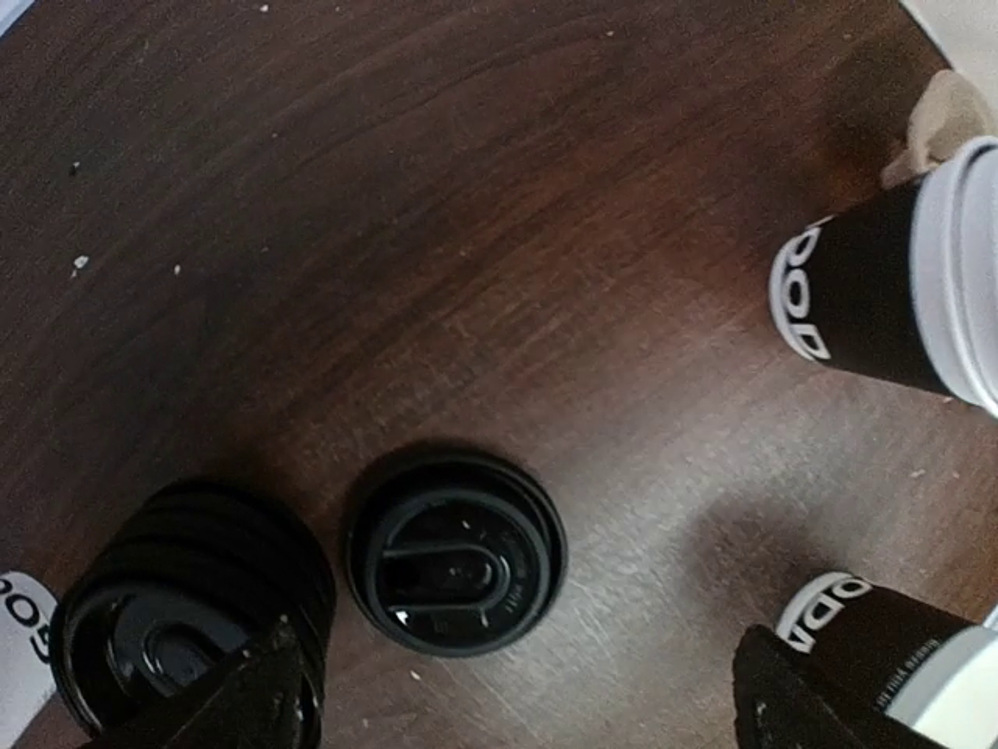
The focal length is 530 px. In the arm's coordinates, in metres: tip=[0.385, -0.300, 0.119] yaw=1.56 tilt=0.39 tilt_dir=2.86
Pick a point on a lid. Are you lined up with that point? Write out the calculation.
Lid: at (456, 545)
Spot straight below the gripper: (490, 521)
Gap right in the picture ≈ -0.013 m
Gap up in the picture ≈ -0.009 m
Picture right, in the arm's axes = (cos(yaw), sin(yaw)) = (cos(1.56), sin(1.56)) = (0.011, 1.000)
Picture up, in the arm's axes = (-sin(yaw), cos(yaw)) = (-1.000, 0.011)
Move = gap right × picture right + gap up × picture up = -0.013 × (0.011, 1.000) + (-0.009) × (-1.000, 0.011) = (0.009, -0.013) m
Target = tip + move = (0.385, -0.300) + (0.009, -0.013) = (0.394, -0.313) m
Distance to move = √(0.009² + (-0.013)²) = 0.016 m
Lined up (within 0.02 m)? 0.016 < 0.02, so yes
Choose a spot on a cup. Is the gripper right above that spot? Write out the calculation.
Cup: at (884, 289)
Spot straight below the gripper: (490, 521)
Gap right in the picture ≈ 0.118 m
Gap up in the picture ≈ 0.082 m
Picture right, in the arm's axes = (cos(yaw), sin(yaw)) = (cos(1.56), sin(1.56)) = (0.011, 1.000)
Picture up, in the arm's axes = (-sin(yaw), cos(yaw)) = (-1.000, 0.011)
Move = gap right × picture right + gap up × picture up = 0.118 × (0.011, 1.000) + 0.082 × (-1.000, 0.011) = (-0.081, 0.119) m
Target = tip + move = (0.385, -0.300) + (-0.081, 0.119) = (0.304, -0.181) m
Distance to move = √((-0.081)² + 0.119²) = 0.144 m
Lined up (within 0.02 m)? 0.144 ≥ 0.02, so no
